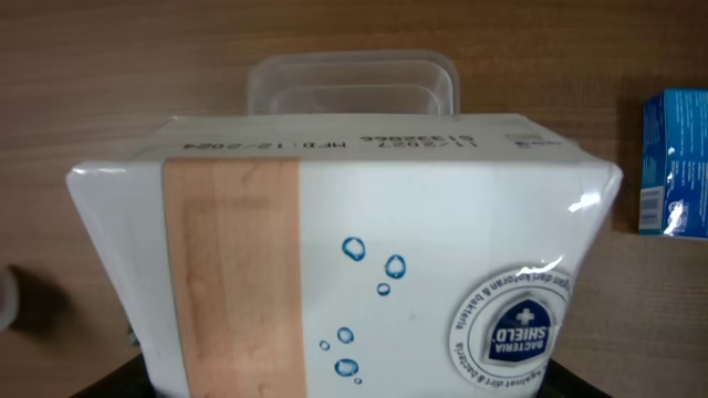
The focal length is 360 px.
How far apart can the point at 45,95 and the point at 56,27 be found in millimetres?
74

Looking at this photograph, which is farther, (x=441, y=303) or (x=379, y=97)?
(x=379, y=97)

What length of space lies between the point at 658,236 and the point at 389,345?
0.34 meters

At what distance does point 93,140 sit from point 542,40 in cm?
43.6

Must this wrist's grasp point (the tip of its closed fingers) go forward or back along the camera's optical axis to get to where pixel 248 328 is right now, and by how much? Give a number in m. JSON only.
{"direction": "back", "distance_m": 0.037}

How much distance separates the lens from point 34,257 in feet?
1.15

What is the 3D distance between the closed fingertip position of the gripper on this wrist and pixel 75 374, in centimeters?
37.5

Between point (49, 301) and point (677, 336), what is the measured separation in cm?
55.3

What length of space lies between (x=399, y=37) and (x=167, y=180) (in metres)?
0.32

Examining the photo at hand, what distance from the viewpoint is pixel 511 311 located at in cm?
5.5

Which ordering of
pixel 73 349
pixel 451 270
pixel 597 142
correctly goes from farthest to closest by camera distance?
pixel 73 349 > pixel 597 142 > pixel 451 270

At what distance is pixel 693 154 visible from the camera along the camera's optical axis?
0.864ft

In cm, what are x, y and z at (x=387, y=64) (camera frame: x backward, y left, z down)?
(-22.8, -2.4, -8.5)

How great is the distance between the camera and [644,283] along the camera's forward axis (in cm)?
28.7

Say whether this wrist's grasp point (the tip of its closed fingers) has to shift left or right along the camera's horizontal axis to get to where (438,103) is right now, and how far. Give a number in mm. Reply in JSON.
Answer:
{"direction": "right", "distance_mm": 58}

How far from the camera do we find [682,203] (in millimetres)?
262

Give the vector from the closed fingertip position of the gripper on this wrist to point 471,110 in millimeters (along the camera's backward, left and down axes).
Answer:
(-221, -107, -112)

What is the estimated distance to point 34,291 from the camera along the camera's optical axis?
34.6 cm

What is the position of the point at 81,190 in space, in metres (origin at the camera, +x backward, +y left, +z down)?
(-0.051, 0.038, -0.001)

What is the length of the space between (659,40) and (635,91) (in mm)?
49

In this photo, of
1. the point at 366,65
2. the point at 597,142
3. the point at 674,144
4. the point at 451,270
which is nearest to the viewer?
the point at 451,270

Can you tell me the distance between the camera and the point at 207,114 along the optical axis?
1.125 feet

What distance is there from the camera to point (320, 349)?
0.192 ft

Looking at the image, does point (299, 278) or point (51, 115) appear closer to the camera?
point (299, 278)

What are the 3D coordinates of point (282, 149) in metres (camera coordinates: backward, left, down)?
(-0.054, 0.010, -0.007)

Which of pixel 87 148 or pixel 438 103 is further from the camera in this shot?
pixel 87 148

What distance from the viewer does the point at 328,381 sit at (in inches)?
2.40
